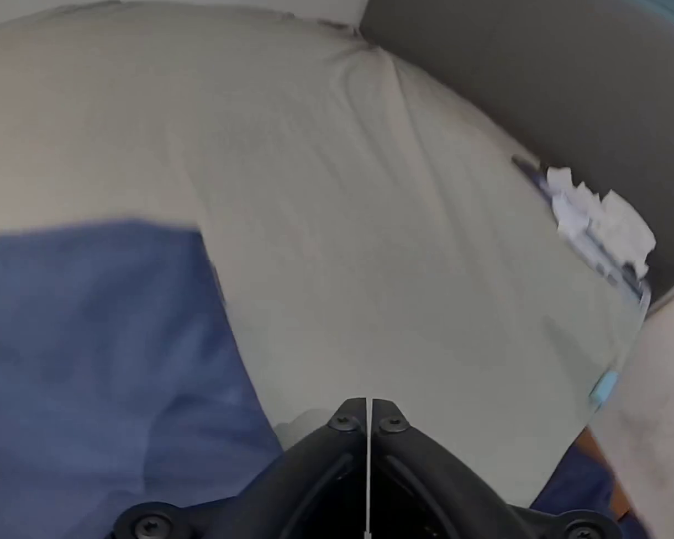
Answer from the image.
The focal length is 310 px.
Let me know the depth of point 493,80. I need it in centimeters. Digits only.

67.9

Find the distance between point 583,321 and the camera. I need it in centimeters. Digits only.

27.8

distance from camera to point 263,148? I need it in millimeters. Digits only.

286

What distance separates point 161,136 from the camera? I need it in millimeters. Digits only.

255

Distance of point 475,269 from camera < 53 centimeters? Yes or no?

Yes.

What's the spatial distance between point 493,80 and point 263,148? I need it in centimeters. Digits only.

74.1

